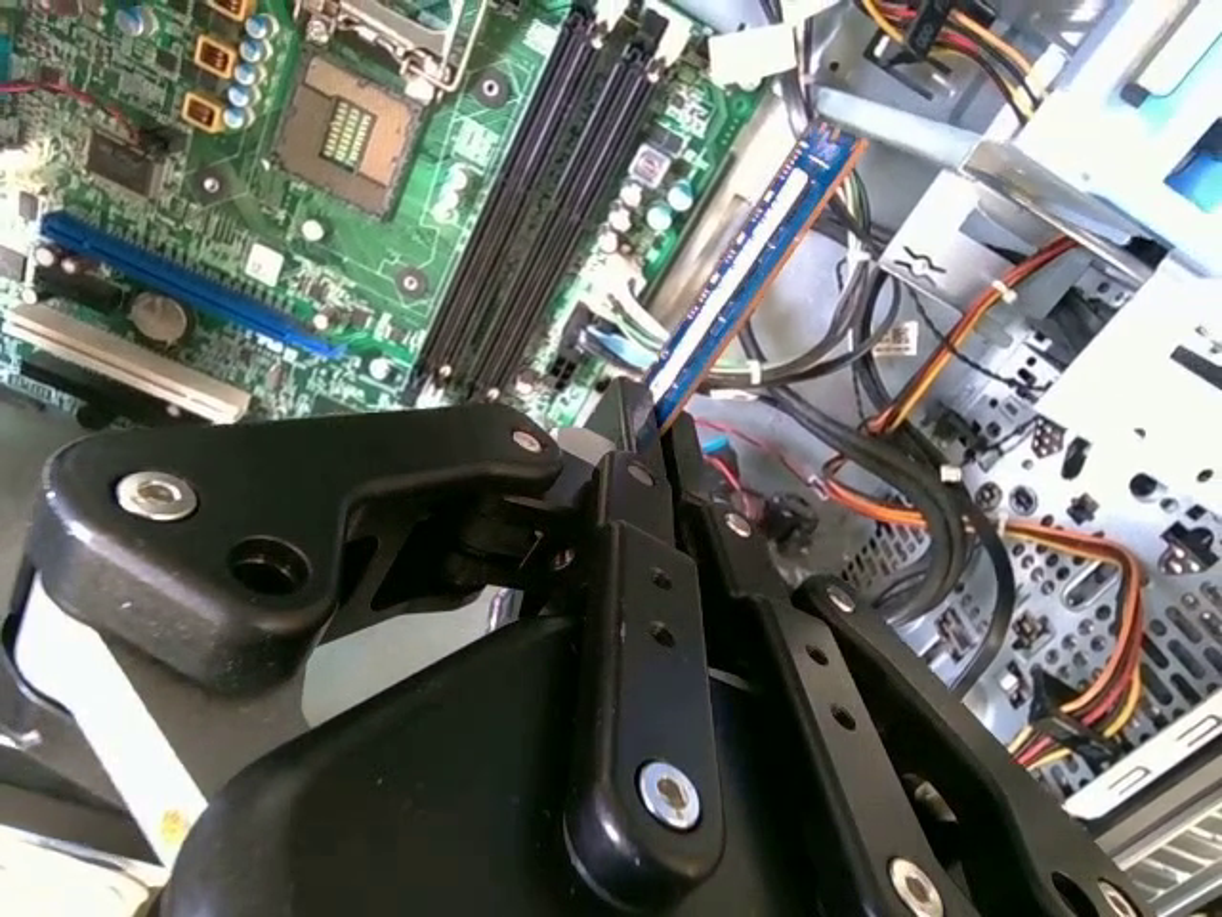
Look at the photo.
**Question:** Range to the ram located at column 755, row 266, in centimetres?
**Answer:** 14.7 cm

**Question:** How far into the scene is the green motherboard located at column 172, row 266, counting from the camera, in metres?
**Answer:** 0.279 m

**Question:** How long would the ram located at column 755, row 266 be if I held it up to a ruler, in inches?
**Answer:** 2.4 in

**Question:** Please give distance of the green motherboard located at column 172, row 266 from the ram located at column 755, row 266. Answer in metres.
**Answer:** 0.234 m

